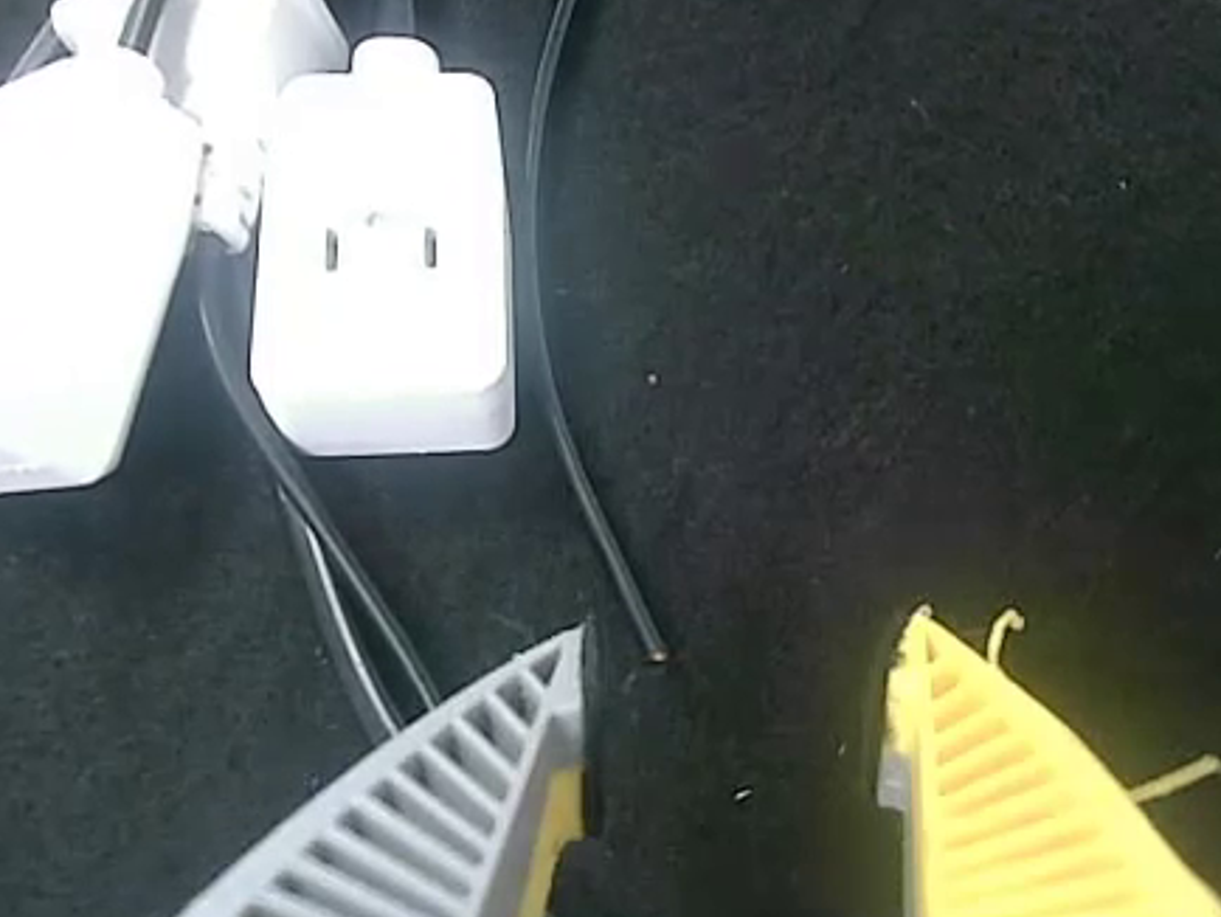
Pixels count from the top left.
Prompt: Let me know the length of the white socket at (384, 263). In centimetres, please. Leave out the unit.
Response: 6

Prompt: Measure how far the white socket at (384, 263) and the white block at (23, 293) are from each other. In centimetres, please. Leave out the unit.
Response: 4

Prompt: In this image, is the white socket at (384, 263) narrower than 2 cm?
Response: No.

